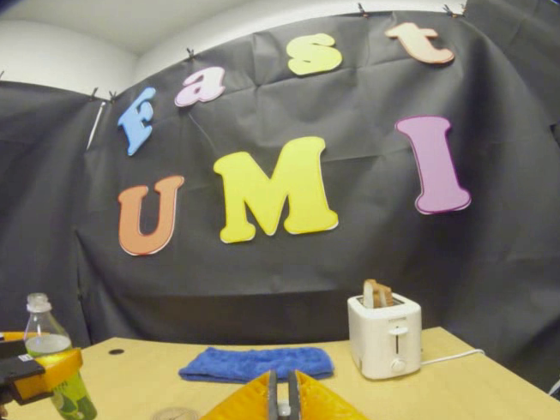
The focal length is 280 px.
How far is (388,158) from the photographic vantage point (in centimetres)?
67.9

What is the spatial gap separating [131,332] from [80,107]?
1.392 metres

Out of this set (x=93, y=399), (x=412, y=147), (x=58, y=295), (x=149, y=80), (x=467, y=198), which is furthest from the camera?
(x=149, y=80)

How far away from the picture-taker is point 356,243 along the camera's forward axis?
2.141 feet

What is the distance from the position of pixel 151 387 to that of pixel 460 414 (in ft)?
1.927

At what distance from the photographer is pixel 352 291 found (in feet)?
2.066

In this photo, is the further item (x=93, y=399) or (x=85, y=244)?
(x=85, y=244)

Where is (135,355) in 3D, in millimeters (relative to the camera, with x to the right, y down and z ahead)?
(-435, 465, 628)

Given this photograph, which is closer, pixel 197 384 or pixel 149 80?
pixel 197 384

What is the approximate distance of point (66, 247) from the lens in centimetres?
88.5

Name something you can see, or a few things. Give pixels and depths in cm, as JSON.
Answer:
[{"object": "blue cloth", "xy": [258, 363], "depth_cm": 51.1}, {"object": "toaster", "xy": [385, 337], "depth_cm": 39.5}]

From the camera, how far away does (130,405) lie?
0.336 metres

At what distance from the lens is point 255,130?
865 mm

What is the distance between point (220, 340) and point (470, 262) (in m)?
0.723

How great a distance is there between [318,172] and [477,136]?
47.0cm

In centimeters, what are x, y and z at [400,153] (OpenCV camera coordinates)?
(31.0, -17.7, 66.7)

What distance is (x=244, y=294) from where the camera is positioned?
0.695 m

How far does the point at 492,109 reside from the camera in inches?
22.98
